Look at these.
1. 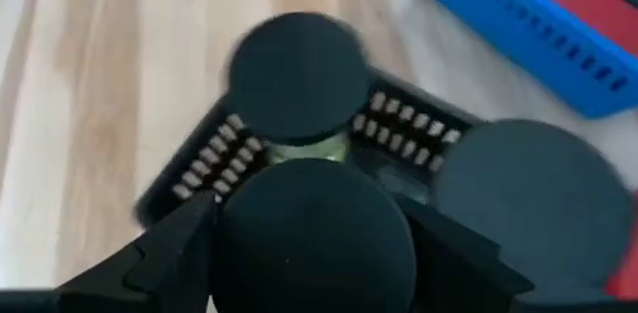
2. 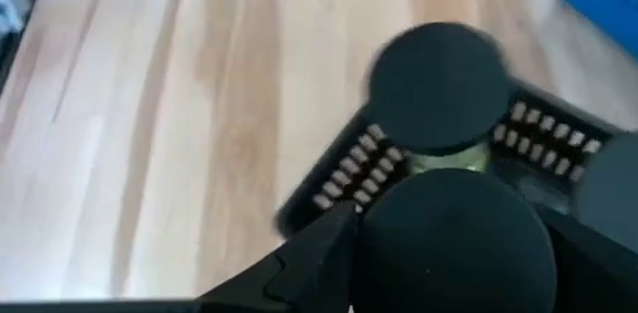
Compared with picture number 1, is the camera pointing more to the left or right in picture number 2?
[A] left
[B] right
A
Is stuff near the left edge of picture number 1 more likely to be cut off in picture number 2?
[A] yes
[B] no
B
